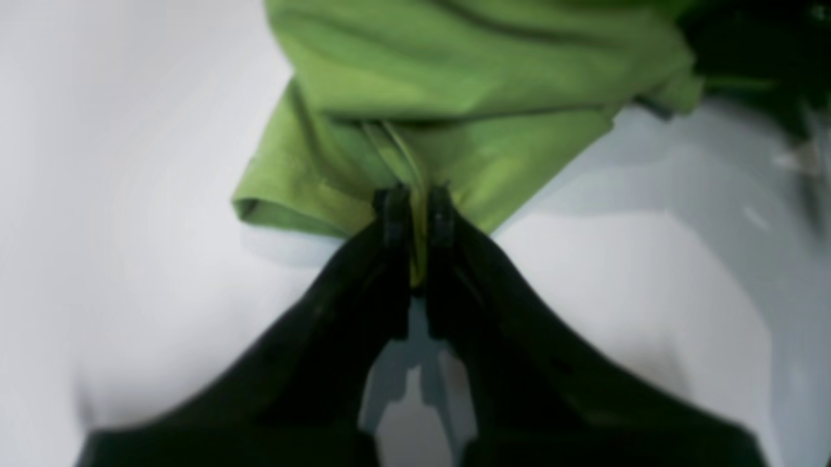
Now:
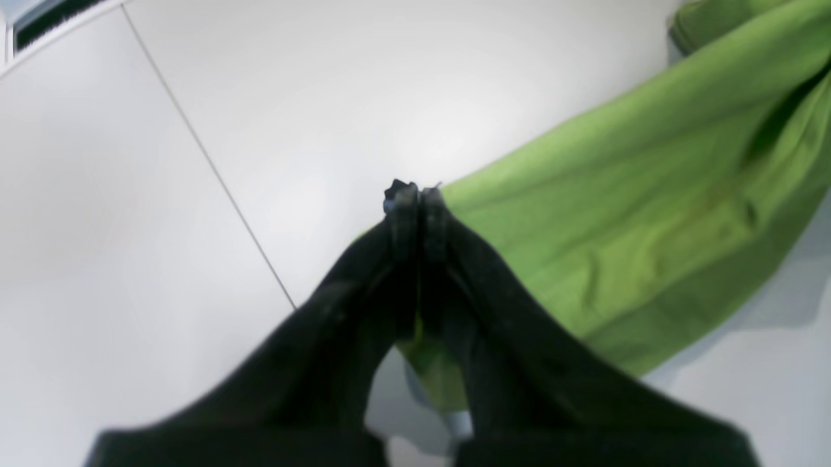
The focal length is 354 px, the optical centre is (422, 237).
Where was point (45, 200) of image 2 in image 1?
out of view
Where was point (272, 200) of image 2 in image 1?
out of view
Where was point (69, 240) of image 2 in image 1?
out of view
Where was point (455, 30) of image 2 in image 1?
out of view
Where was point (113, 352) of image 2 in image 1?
out of view
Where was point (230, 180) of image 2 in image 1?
out of view
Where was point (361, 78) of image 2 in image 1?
out of view
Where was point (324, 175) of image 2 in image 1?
out of view
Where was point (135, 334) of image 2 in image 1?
out of view
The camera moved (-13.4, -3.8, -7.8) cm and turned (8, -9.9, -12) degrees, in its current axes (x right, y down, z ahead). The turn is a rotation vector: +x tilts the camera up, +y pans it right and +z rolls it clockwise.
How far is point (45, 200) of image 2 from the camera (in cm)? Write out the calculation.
In image 1: out of view, so can't triangulate
Depth ≈ 22.3 cm
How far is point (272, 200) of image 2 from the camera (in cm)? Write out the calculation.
In image 1: out of view, so can't triangulate
Depth ≈ 21.8 cm
